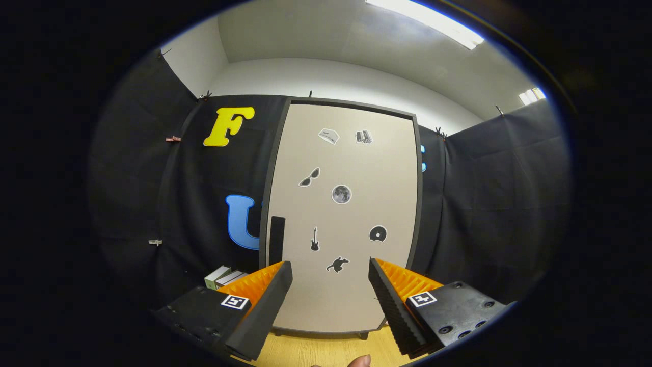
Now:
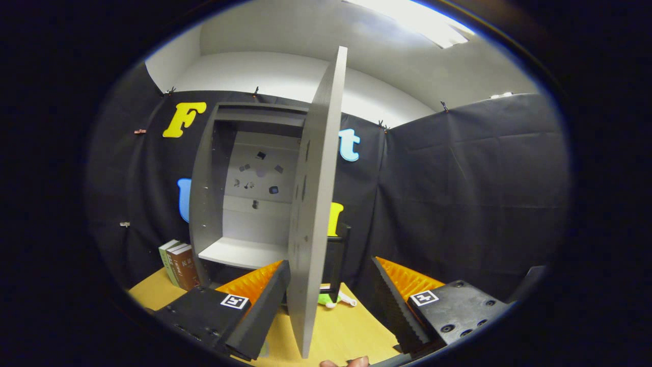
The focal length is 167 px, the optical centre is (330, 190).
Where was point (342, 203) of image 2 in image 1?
hidden
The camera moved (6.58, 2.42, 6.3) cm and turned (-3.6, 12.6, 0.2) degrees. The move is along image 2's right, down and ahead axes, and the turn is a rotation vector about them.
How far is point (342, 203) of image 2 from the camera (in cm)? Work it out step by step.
Same point in image 1: hidden, so can't triangulate
Depth by eye ~ 139.0 cm
